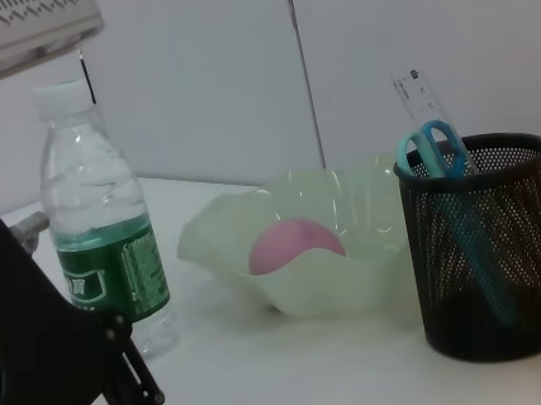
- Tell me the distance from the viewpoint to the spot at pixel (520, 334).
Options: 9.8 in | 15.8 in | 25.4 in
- 15.8 in
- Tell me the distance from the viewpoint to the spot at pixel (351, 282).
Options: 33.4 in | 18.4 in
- 18.4 in
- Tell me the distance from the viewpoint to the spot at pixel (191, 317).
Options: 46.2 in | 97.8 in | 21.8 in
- 21.8 in
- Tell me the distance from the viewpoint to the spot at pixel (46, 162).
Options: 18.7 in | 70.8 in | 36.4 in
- 18.7 in
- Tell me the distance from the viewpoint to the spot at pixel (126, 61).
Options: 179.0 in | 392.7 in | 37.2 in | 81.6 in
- 37.2 in
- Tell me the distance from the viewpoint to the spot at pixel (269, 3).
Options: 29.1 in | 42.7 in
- 29.1 in
